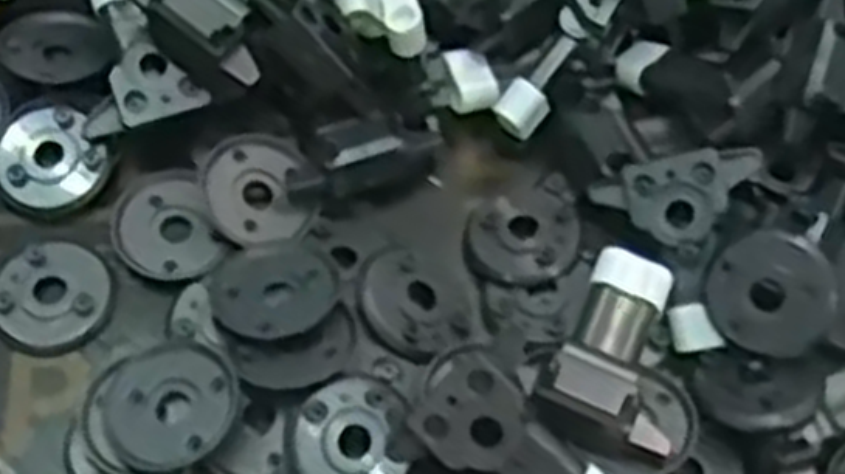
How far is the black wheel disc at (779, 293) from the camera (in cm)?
40.7
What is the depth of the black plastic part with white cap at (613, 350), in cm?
40.0
